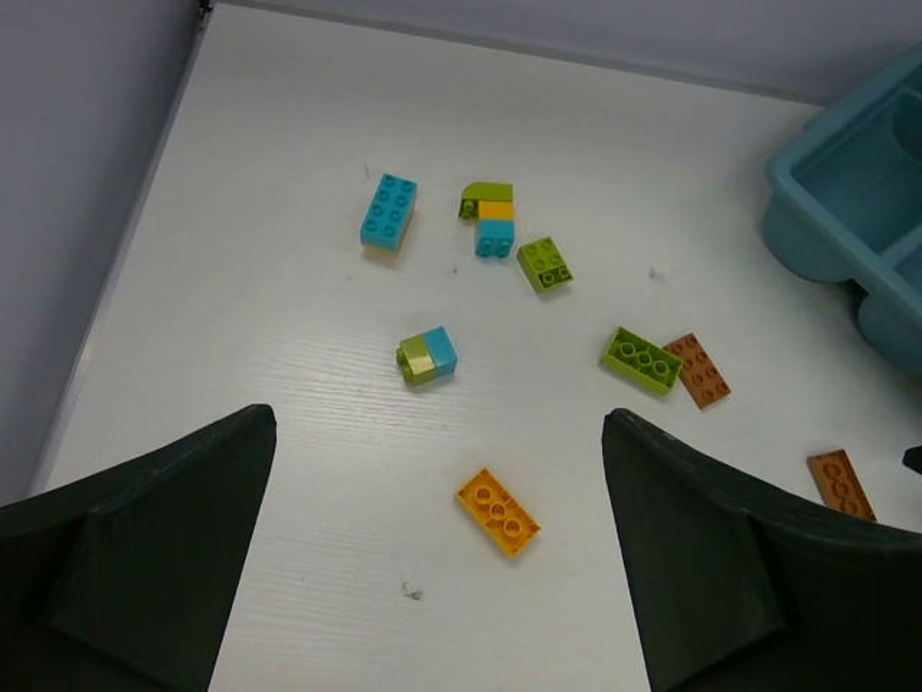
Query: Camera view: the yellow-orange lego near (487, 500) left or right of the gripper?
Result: It's right for the yellow-orange lego near (487, 500).
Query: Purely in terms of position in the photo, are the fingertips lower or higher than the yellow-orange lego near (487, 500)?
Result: In the photo, the fingertips appear higher than the yellow-orange lego near (487, 500).
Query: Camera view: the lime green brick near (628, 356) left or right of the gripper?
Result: It's right for the lime green brick near (628, 356).
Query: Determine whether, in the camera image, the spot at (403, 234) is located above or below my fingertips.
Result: The spot at (403, 234) appears above the fingertips in the camera image.
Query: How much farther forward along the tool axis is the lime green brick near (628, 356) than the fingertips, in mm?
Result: 221 mm from the fingertips.
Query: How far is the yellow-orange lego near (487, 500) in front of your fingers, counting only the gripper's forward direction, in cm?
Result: That'd be 10.2 cm.
